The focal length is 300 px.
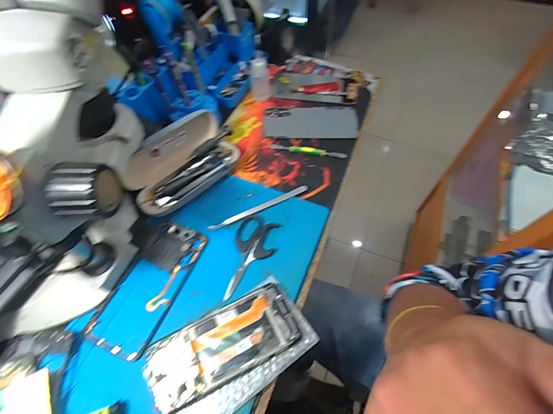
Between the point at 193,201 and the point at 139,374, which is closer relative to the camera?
the point at 139,374

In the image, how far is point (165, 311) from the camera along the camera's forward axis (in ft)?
1.15

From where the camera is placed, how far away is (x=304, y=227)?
0.41 metres

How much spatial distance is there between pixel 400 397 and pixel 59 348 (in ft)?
1.22

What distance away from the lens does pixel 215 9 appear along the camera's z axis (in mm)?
533

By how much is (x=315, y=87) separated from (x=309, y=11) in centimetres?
128.8

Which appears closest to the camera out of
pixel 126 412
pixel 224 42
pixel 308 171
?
pixel 126 412

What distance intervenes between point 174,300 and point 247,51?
1.445 feet

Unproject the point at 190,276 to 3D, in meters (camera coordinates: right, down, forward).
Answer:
(-0.108, 0.088, 0.375)

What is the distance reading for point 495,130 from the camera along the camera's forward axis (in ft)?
2.57

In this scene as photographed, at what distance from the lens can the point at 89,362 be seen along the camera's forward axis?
325 millimetres

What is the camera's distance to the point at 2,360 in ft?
1.05

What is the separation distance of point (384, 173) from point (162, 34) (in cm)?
137.7

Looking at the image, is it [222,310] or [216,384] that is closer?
[216,384]

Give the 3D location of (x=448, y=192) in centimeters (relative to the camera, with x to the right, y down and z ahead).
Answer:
(49.9, -4.2, 86.1)

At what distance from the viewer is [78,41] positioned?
10.71 inches

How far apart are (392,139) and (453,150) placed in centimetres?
27.6

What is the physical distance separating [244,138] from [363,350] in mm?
391

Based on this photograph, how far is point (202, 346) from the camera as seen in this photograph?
1.064ft

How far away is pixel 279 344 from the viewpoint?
0.32 m

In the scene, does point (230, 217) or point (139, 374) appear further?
point (230, 217)

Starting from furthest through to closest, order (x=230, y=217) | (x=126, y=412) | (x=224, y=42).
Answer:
(x=224, y=42) > (x=230, y=217) > (x=126, y=412)

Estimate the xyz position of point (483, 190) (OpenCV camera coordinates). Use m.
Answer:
(0.587, -0.048, 0.844)
